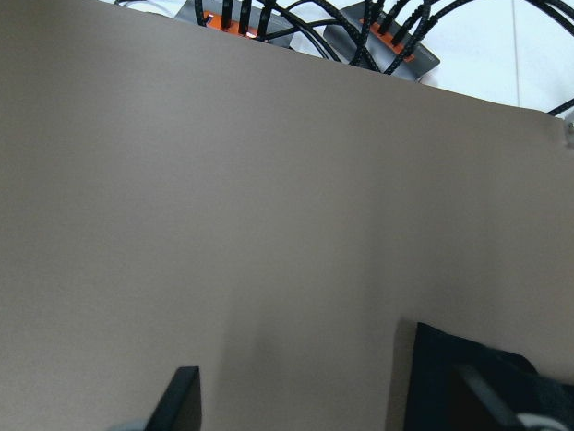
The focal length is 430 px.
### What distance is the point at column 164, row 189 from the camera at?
23.6 cm

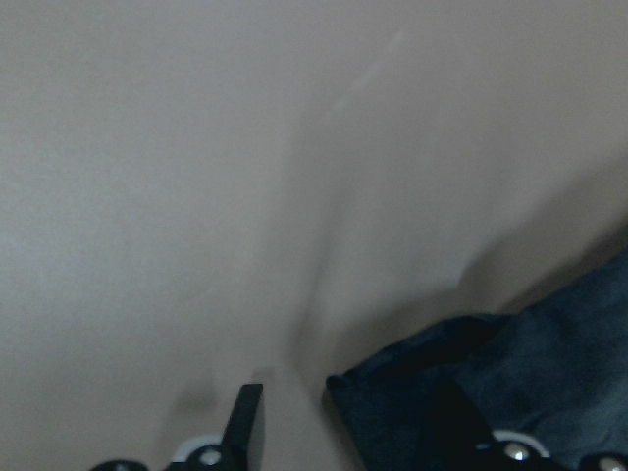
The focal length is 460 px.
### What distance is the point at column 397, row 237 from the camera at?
19.4 cm

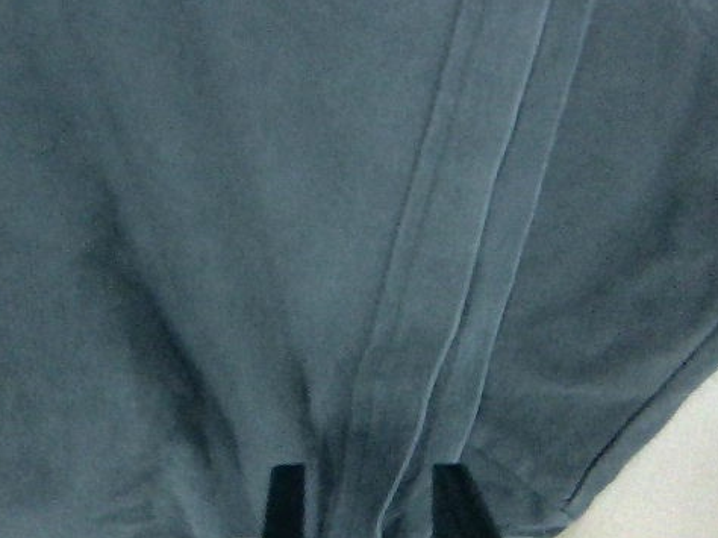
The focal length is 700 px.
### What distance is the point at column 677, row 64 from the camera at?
17.9 cm

